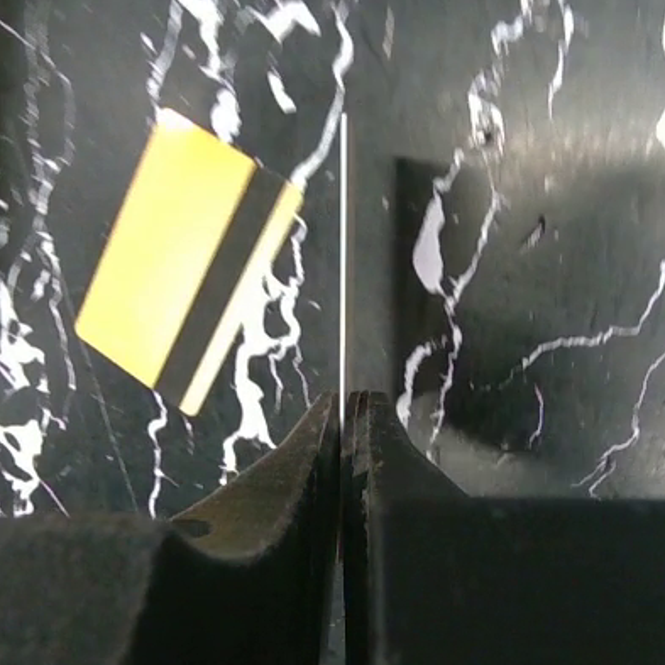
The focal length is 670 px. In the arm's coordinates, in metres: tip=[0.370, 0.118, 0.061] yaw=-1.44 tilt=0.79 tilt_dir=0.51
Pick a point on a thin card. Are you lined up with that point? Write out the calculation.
Thin card: pixel (344, 254)
Spot straight below the gripper: (412, 359)
Offset right in the image ≈ -0.021 m
Offset up in the image ≈ 0.030 m
Image right, in the arm's axes = (cos(yaw), sin(yaw)) = (cos(-1.44), sin(-1.44)) = (0.130, -0.991)
Image up, in the arm's axes = (-sin(yaw), cos(yaw)) = (0.991, 0.130)
Move = offset right × image right + offset up × image up = -0.021 × (0.130, -0.991) + 0.030 × (0.991, 0.130) = (0.027, 0.025) m
New position = tip + move = (0.370, 0.118) + (0.027, 0.025) = (0.397, 0.143) m
Distance to move = √(0.027² + 0.025²) = 0.037 m
Lined up (within 0.02 m)? 0.037 ≥ 0.02, so no
